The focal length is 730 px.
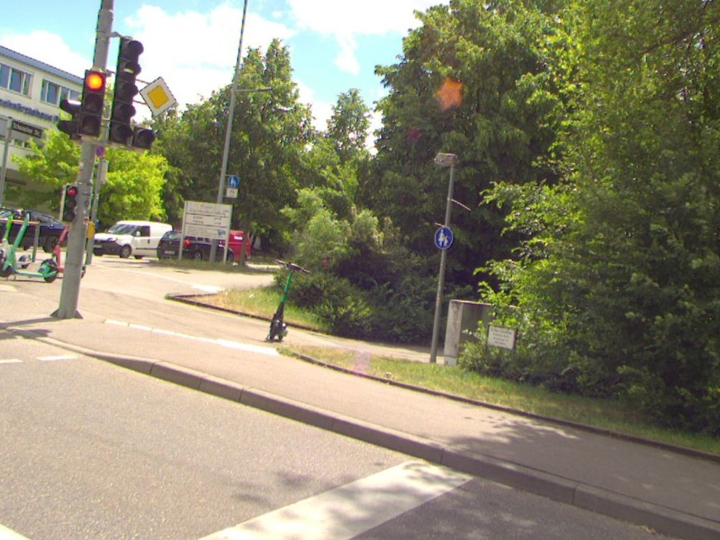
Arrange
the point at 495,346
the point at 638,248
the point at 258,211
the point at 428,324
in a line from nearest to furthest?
the point at 638,248 < the point at 495,346 < the point at 428,324 < the point at 258,211

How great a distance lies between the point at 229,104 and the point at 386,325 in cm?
1180

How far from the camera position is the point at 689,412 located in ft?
26.5

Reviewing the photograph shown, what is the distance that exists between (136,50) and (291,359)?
4385mm

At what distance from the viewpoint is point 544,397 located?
9.46 m

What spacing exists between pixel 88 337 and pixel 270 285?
41.9 feet

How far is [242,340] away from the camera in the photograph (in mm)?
11054

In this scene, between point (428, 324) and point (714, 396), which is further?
point (428, 324)

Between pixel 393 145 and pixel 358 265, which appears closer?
pixel 358 265

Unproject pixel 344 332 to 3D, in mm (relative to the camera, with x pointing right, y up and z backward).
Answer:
(-384, -1542, -18805)

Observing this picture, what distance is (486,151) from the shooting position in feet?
71.0

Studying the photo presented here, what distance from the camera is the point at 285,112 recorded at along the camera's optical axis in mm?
27687

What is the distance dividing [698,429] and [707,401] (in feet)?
1.46

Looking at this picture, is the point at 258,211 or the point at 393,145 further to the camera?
the point at 258,211

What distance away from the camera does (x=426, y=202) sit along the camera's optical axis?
23036mm

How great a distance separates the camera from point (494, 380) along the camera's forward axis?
11.6 metres

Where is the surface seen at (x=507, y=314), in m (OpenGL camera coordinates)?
(2.89, -0.82, -14.26)

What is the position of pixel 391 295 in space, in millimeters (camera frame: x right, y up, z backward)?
(914, -706, -21259)

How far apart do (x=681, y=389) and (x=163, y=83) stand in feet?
25.2

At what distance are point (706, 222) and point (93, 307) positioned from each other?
8.57 meters

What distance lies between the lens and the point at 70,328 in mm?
9045

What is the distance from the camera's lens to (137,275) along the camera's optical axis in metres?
18.9

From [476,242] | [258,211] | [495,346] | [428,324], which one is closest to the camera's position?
[495,346]
